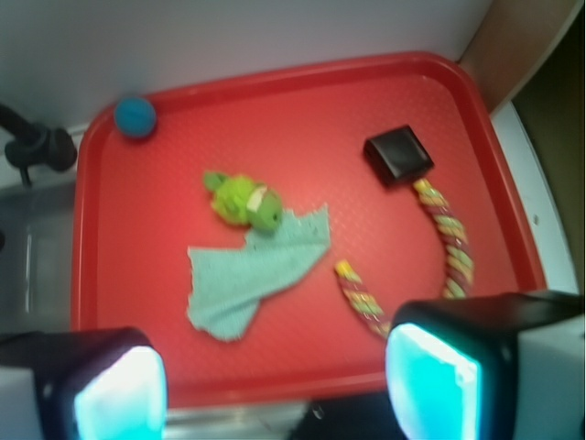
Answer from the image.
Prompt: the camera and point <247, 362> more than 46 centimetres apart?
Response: no

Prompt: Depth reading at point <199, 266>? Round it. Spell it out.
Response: twenty-seven centimetres

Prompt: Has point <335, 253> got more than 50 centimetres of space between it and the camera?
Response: no

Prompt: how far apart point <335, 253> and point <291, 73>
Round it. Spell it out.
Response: nineteen centimetres

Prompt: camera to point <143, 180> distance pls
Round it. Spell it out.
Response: thirty centimetres

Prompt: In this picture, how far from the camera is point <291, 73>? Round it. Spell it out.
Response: thirty-one centimetres

